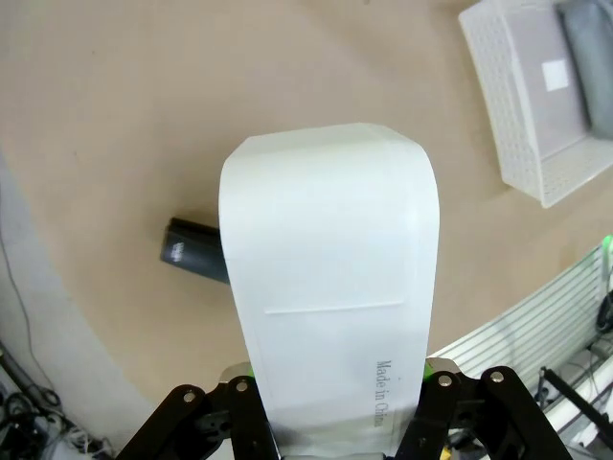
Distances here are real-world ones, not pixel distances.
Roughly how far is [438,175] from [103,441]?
1.984 m

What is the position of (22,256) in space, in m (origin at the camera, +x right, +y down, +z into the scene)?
(-1.151, 0.033, 1.029)

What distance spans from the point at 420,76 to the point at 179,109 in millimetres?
224

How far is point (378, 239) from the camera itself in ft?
0.237

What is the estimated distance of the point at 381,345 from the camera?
0.275 feet

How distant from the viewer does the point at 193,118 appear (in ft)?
0.875

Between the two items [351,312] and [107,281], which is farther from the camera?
[107,281]

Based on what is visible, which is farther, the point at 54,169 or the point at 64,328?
the point at 64,328

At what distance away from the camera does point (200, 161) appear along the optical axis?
0.280m

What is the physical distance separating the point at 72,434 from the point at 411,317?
6.542 feet

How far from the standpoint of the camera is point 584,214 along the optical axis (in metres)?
0.408

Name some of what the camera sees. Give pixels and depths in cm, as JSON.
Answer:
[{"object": "white box", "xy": [331, 277], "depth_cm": 7.6}]

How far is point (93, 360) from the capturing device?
1247 mm

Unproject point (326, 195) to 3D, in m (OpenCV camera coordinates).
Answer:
(0.003, -0.011, 0.070)

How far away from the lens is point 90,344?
1220 mm

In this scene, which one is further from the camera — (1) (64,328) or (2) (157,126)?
(1) (64,328)

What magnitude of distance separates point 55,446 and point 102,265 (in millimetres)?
1784

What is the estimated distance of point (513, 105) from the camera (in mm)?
270
